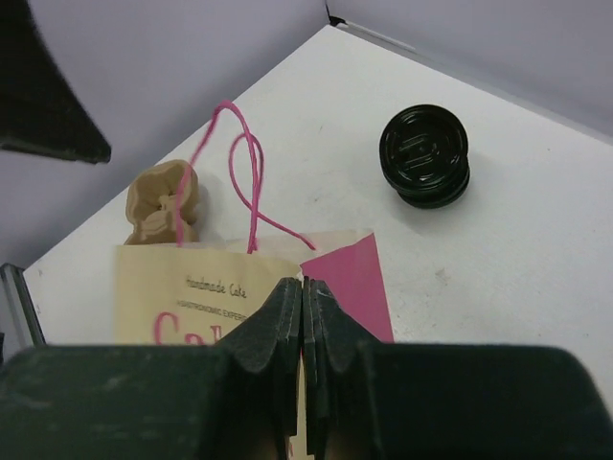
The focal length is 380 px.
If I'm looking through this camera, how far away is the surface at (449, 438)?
2.9cm, roughly.
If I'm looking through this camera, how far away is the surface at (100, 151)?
24.3cm, roughly.
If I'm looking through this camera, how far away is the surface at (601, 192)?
41.4cm, roughly.
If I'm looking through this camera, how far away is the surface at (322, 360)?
8.1cm, roughly.
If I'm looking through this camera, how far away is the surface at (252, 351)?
7.9cm, roughly.
